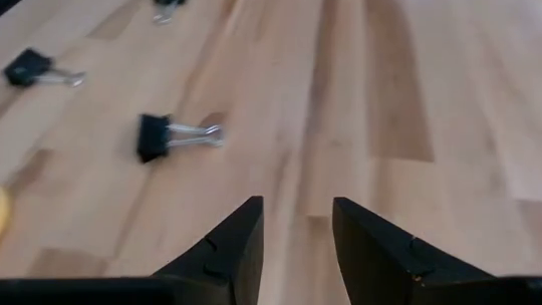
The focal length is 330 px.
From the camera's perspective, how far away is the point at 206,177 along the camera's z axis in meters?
0.20

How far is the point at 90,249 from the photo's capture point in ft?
0.55

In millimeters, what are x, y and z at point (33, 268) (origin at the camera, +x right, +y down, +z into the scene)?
(-120, 58, 162)

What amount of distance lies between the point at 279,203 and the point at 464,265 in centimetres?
12.8

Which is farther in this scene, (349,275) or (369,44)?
(369,44)

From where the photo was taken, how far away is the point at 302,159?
0.687ft

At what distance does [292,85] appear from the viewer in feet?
0.84

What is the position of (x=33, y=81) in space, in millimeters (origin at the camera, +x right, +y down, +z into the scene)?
(-189, -56, 258)

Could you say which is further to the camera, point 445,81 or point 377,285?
point 445,81

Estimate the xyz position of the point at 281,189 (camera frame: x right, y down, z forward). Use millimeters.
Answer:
(6, 22, 192)

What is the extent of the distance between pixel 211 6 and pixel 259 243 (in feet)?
1.00

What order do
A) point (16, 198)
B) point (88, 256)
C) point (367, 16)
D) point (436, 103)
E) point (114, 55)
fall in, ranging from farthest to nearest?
point (367, 16) → point (114, 55) → point (436, 103) → point (16, 198) → point (88, 256)

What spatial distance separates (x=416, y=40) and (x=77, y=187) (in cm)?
29.3

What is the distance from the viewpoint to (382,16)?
32.0 cm

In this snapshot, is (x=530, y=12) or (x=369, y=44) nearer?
(x=369, y=44)

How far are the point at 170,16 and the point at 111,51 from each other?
2.75 inches

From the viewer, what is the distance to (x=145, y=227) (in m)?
0.18

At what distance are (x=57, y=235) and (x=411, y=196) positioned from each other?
0.20 m

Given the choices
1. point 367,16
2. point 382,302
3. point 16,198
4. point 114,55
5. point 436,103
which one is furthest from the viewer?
point 367,16

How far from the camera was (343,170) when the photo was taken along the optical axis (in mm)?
203

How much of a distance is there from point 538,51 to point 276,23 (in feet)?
0.76

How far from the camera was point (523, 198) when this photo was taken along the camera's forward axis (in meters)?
0.19

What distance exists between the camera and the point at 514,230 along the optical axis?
17.7 cm
